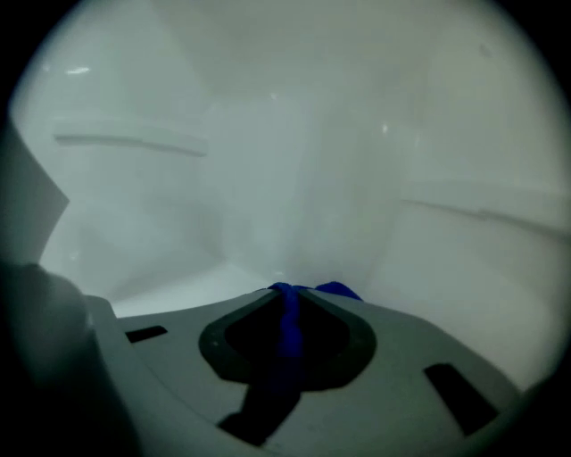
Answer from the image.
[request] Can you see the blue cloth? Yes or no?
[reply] Yes
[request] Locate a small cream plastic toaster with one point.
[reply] No small cream plastic toaster visible
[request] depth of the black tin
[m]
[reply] Not in this picture
